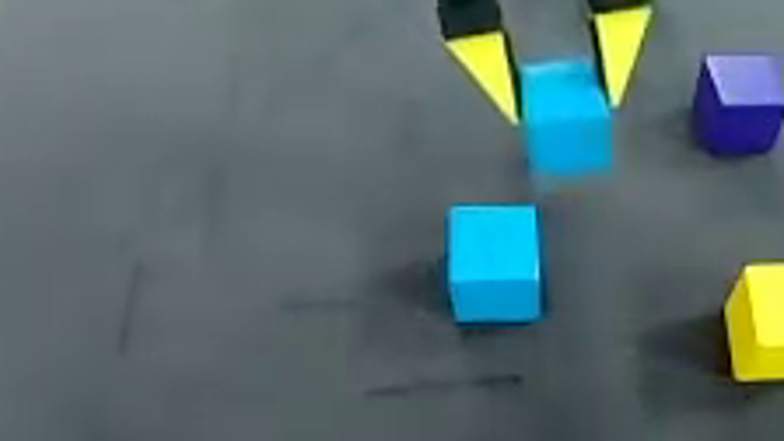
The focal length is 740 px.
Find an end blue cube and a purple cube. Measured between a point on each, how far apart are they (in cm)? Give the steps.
End blue cube: pixel (565, 99), depth ≈ 25.8 cm
Purple cube: pixel (743, 99), depth ≈ 27.3 cm
Offset in the image plane ≈ 7.8 cm
Depth offset = 27.3 - 25.8 = 1.5 cm
Total distance = sqrt(offset in the image plane^2 + depth offset^2) = sqrt(7.8^2 + 1.5^2) = 7.9 cm
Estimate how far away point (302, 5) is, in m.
0.378
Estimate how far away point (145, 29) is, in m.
0.384
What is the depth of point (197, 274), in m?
0.291
